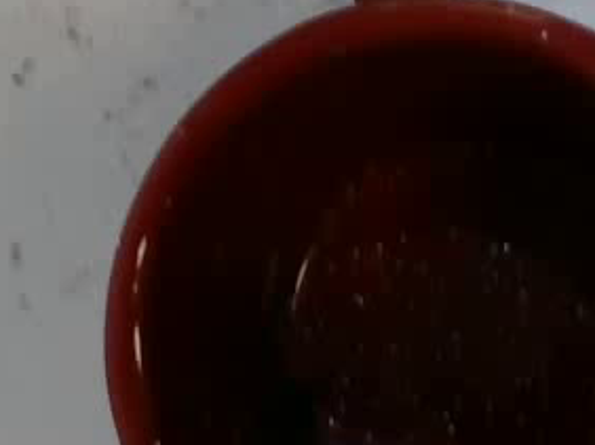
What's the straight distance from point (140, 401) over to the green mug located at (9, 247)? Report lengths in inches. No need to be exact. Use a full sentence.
I don't see the green mug anywhere in the frame.
